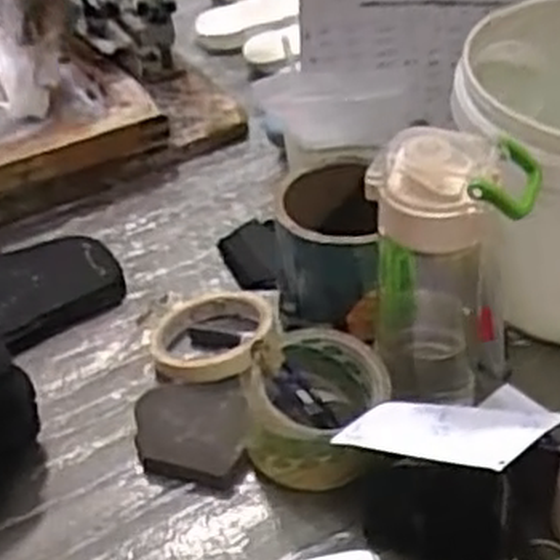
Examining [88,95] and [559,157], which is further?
[88,95]

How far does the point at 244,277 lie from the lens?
0.775m

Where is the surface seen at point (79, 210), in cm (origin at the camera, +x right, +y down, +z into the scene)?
(-17.0, -5.8, 84.8)

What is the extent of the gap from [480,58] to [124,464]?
377mm

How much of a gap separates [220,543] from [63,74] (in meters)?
0.498

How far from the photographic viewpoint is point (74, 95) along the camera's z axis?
3.050 ft

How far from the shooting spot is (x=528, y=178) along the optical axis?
52.9 centimetres

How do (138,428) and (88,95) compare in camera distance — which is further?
(88,95)

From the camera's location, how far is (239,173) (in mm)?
882

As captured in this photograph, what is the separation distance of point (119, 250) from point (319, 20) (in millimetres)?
255

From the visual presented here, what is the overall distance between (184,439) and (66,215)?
285mm

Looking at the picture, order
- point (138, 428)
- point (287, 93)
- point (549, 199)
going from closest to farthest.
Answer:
point (549, 199), point (138, 428), point (287, 93)

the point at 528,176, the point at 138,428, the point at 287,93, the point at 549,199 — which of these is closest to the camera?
the point at 528,176

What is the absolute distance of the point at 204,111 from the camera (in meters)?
0.936

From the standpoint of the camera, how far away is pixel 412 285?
65.0cm

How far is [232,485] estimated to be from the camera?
0.617 m

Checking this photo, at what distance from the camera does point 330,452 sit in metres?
0.577

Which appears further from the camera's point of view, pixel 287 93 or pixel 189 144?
pixel 189 144

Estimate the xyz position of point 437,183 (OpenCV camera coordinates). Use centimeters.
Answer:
(9.1, -5.6, 52.5)

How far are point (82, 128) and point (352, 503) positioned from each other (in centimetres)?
44.0

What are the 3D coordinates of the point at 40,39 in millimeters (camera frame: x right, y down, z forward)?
(-200, -205, 858)

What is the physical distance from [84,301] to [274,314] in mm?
152

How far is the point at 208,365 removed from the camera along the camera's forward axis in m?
0.671
